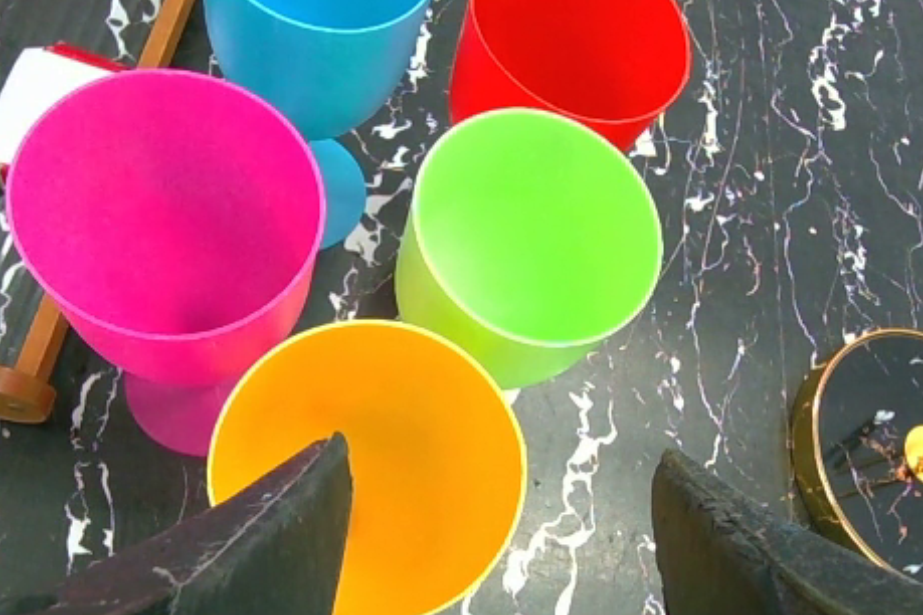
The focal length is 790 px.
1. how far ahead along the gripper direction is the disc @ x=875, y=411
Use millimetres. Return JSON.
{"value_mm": 185}
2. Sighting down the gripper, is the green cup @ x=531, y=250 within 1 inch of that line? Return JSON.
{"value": false}
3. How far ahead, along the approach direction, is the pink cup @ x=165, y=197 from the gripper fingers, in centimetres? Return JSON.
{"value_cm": 13.3}
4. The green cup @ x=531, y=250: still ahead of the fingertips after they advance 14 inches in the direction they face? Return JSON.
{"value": false}
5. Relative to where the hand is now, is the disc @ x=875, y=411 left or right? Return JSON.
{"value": "right"}
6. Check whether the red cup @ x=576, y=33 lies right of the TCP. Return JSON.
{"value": true}
